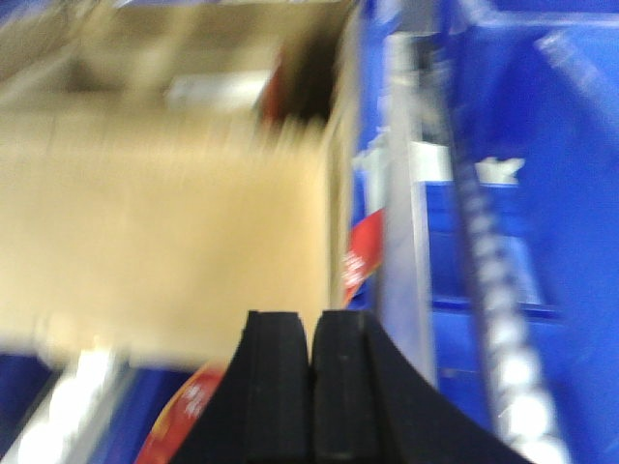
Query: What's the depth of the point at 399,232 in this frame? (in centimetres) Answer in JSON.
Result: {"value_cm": 44.2}
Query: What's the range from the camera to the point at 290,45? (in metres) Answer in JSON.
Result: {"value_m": 0.483}
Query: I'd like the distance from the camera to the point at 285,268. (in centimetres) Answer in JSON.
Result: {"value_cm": 23.6}
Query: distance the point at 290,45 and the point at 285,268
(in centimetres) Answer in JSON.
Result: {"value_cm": 31.7}
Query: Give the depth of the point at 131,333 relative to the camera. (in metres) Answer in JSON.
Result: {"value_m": 0.284}
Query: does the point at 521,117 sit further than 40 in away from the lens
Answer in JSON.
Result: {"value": false}
